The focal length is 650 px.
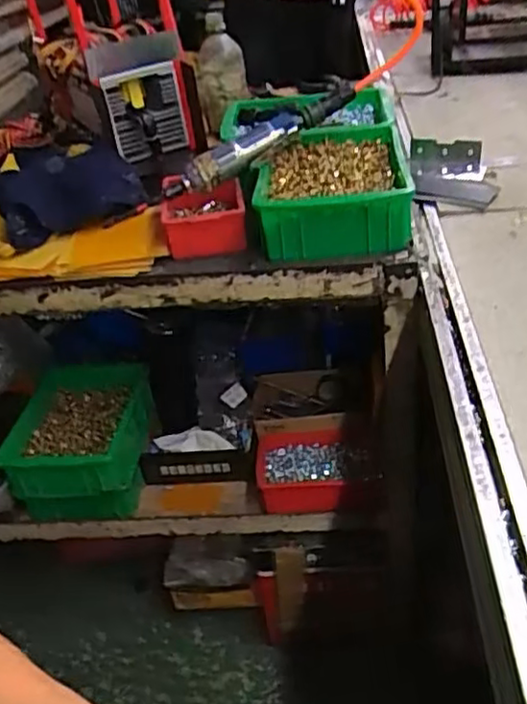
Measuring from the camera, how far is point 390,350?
77.9 cm

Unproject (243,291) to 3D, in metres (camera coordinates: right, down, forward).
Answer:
(-0.022, -0.068, 0.754)

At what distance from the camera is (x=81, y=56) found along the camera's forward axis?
2.738ft

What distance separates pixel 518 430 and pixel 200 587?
0.778m

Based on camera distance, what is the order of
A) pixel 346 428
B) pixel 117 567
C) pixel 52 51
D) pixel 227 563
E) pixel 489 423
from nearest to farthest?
pixel 489 423, pixel 52 51, pixel 346 428, pixel 227 563, pixel 117 567

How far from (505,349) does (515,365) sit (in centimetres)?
2.4

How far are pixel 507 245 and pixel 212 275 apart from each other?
1.149 feet

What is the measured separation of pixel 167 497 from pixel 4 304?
0.397m

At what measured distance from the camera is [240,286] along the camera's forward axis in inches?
29.48

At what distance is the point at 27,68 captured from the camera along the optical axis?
57.63 inches

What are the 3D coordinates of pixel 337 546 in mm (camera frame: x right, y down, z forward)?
(114, 299, 984)

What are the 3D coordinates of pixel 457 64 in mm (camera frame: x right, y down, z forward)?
(432, -636, 1479)

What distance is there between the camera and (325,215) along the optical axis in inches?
29.23

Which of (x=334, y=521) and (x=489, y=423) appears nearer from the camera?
(x=489, y=423)

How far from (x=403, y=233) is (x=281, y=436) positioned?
0.408 m

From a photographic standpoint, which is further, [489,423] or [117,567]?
[117,567]

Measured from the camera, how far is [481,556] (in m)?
0.411

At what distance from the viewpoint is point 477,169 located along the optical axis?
94.5cm

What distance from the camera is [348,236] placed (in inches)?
30.35

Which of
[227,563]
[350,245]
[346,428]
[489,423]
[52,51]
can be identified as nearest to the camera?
[489,423]

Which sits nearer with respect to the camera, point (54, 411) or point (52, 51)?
point (52, 51)

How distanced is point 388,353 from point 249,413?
382 mm

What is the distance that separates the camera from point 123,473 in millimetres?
941
